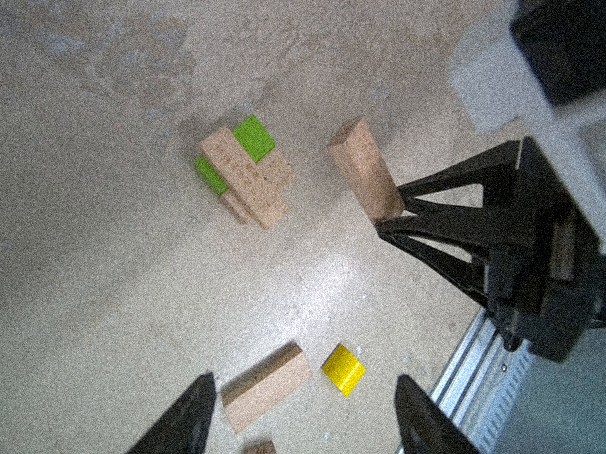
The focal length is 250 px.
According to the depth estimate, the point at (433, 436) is 0.067 metres from the camera.
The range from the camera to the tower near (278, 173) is 0.212 metres.
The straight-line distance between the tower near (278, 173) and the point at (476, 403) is 0.368 metres.
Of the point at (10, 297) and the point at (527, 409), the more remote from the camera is the point at (527, 409).
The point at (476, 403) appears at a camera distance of 0.329 metres.
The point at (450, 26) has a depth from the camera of 0.338 metres.
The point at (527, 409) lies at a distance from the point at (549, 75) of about 0.473 metres.
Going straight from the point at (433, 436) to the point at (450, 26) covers 0.444 metres.
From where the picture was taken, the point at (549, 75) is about 0.071 metres away.
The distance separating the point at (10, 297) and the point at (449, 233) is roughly 0.280 metres.
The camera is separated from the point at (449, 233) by 0.134 metres.
